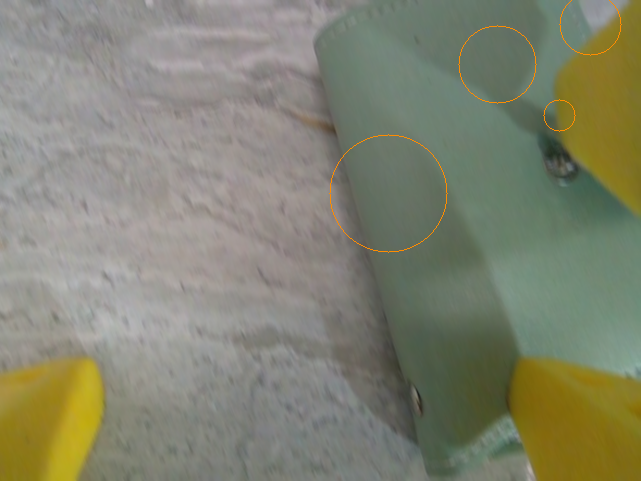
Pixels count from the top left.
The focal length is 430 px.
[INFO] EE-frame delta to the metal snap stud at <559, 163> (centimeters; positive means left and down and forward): -6, -4, +2
